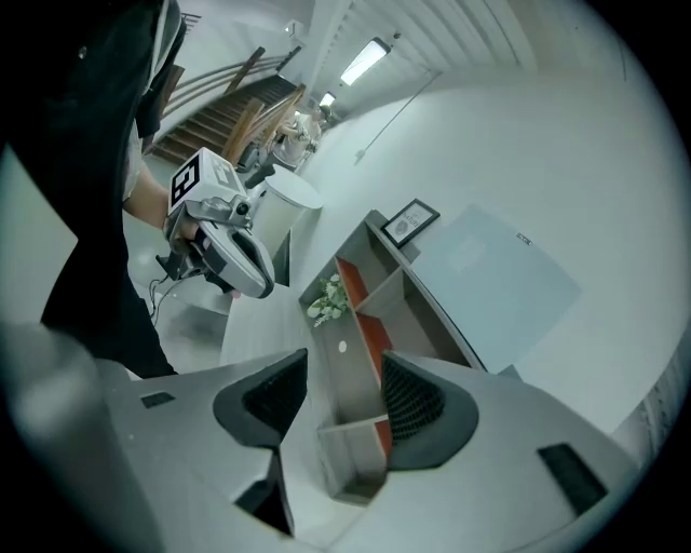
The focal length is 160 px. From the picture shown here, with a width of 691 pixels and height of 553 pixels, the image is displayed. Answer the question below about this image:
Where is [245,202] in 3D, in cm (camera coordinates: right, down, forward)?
(-13.5, -9.7, 19.1)

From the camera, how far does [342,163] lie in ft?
5.176

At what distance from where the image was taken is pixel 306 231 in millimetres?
1625

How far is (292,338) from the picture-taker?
0.686 metres

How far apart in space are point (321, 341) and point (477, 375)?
79.9 cm

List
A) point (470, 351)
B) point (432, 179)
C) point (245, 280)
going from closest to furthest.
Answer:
point (245, 280)
point (470, 351)
point (432, 179)

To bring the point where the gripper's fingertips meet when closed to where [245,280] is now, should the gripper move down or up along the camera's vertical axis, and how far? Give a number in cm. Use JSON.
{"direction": "up", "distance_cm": 4.7}

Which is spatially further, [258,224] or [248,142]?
[248,142]

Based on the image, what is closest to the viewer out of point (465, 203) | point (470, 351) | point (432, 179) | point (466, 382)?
point (466, 382)

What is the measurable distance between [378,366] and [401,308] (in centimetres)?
22.1

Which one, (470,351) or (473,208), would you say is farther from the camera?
(473,208)

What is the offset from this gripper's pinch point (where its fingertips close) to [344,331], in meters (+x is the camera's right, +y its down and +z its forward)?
(0.005, 0.201, 0.599)

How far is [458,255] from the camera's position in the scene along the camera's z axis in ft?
1.124

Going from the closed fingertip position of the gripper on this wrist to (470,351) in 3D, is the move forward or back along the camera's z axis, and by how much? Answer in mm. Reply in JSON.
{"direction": "forward", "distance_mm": 143}

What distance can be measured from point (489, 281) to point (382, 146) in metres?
1.275

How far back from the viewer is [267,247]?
1.301 meters

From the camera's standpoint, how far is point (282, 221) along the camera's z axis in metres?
1.179

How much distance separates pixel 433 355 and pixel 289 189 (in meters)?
1.357

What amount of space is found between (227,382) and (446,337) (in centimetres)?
49.6

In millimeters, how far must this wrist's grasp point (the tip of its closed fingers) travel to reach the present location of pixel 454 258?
372

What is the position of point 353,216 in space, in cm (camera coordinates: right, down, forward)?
(5.2, -36.9, 100.7)

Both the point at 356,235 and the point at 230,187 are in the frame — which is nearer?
the point at 230,187

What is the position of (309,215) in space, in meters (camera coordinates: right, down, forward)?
(-0.407, -0.663, 1.756)

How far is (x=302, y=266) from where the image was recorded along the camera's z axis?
1.356m

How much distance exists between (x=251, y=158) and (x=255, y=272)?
148.48 inches

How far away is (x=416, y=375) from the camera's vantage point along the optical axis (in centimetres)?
7.6

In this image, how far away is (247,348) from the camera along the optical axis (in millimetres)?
525
